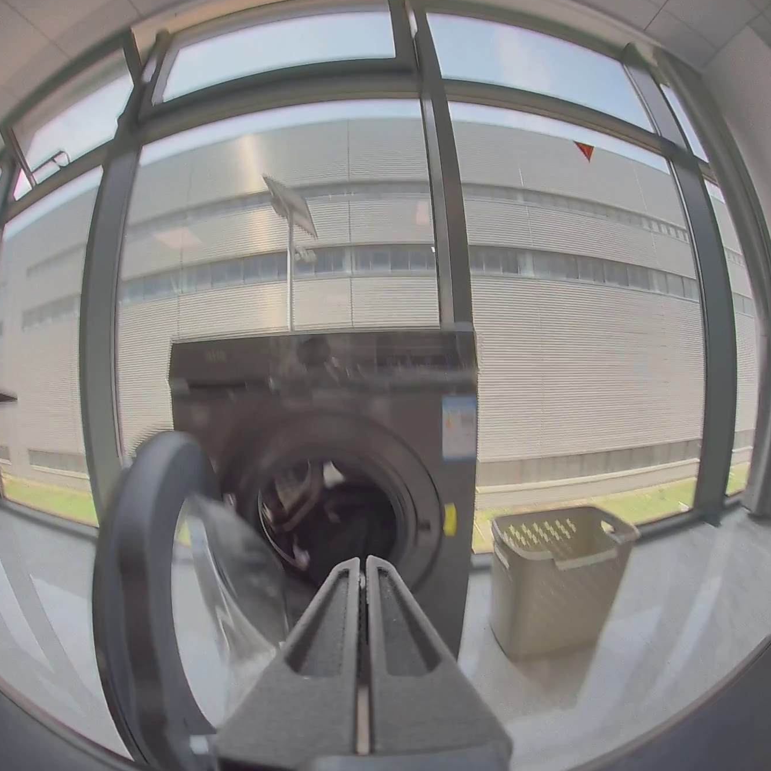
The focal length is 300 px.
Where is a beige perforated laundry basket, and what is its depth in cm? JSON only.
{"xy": [540, 599], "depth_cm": 58.0}
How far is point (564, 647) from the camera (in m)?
0.579
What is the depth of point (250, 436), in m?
0.528
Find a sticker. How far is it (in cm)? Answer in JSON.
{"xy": [459, 410], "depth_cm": 52.5}
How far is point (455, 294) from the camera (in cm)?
89.1
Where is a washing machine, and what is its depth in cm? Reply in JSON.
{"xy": [339, 442], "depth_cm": 53.2}
